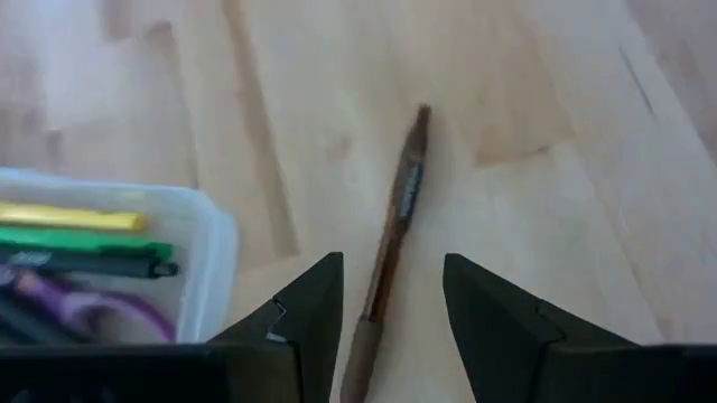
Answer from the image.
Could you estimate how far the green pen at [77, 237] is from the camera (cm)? approximately 18.0cm
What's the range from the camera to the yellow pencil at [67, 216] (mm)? approximately 183mm
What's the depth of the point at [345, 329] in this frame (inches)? approximately 6.3in
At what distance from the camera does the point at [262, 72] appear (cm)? approximately 19.7cm
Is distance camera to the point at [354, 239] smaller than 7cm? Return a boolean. false
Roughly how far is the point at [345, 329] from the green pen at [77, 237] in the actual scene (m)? approximately 0.143m
